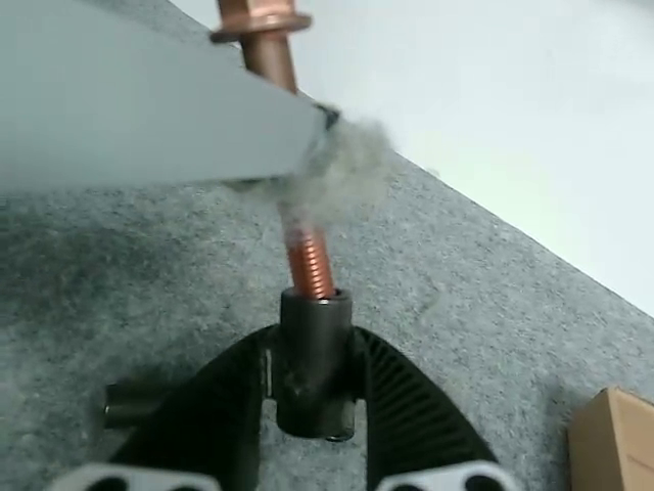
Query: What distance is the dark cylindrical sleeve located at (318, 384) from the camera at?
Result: 11.5 cm
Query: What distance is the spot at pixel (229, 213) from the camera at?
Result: 32.1 cm
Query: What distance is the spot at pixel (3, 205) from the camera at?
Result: 25.7 cm
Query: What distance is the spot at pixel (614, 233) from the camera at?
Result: 40.9 cm
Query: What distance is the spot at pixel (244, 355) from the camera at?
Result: 11.3 cm
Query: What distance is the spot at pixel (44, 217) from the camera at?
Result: 26.0 cm
